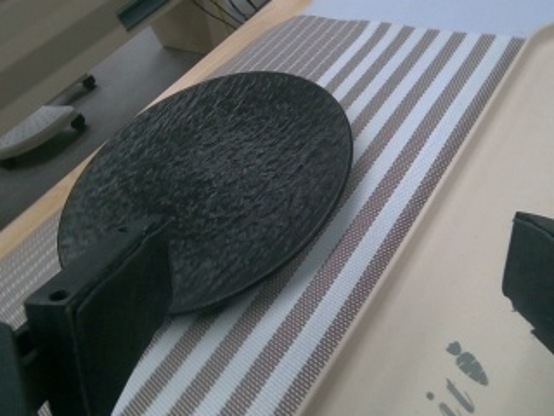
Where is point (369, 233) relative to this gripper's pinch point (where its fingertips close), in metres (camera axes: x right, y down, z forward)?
(0.036, 0.007, 0.098)

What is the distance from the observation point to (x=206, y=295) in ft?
0.64

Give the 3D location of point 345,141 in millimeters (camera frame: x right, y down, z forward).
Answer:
(43, -41, 230)

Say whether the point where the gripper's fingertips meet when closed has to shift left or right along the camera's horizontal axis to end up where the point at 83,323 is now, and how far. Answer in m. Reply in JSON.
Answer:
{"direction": "left", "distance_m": 0.047}

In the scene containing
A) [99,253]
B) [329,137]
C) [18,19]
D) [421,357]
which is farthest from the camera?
[18,19]

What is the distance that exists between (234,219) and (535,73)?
8.78 inches

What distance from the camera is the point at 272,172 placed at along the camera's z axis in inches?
9.91

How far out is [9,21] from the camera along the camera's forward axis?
1.06 meters

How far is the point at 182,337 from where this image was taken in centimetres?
20.9

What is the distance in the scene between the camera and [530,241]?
83 mm

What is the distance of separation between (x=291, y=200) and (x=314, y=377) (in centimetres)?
10.0

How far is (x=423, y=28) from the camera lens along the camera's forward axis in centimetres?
31.6

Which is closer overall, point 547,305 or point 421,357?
point 547,305

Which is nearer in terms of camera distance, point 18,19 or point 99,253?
point 99,253

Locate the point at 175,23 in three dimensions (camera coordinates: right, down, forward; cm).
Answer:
(-45.2, -82.8, 170.6)

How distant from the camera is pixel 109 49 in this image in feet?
4.23

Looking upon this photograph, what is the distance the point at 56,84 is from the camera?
3.982 feet

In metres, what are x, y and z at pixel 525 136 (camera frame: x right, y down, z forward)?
(0.148, -0.043, 0.214)

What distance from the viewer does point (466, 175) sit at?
0.21 metres

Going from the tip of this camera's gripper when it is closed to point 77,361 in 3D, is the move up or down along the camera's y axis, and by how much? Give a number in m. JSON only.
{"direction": "down", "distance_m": 0.017}

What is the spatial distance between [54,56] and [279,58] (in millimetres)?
1110

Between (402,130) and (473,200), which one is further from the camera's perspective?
(402,130)

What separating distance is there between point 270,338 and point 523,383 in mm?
113

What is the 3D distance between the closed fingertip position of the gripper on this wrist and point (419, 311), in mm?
90

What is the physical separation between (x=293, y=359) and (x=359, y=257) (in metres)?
0.06

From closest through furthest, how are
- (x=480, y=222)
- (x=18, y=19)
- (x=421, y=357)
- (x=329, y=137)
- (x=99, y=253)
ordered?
(x=99, y=253) → (x=421, y=357) → (x=480, y=222) → (x=329, y=137) → (x=18, y=19)

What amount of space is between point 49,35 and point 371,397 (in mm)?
1349
